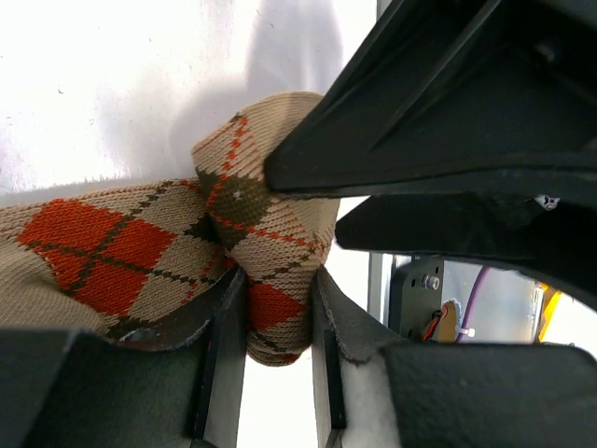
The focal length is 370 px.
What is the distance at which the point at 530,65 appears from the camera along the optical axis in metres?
0.087

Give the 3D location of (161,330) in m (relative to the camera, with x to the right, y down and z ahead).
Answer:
(-0.029, 0.022, 0.077)

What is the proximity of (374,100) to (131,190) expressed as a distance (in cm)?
8.0

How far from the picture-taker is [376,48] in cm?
10.3

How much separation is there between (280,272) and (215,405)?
50mm

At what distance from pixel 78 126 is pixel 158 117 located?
2.6 cm

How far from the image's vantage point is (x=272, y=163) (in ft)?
0.373

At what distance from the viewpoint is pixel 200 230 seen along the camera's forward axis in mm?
135

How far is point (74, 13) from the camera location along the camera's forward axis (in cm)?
10.6

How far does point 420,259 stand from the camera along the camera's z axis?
0.923 ft

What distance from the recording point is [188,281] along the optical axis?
0.134 m

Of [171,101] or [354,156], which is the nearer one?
[354,156]

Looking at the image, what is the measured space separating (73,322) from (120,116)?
6.6 cm

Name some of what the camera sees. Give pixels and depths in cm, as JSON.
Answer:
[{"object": "red-diamond sock", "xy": [103, 243], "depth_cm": 11.0}]

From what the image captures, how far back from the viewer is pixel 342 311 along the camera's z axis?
0.305 feet

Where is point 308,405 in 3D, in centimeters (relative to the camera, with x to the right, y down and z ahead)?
(0.7, 10.6, 21.5)

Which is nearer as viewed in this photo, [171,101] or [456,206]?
[171,101]

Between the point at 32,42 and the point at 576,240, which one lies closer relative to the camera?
the point at 32,42
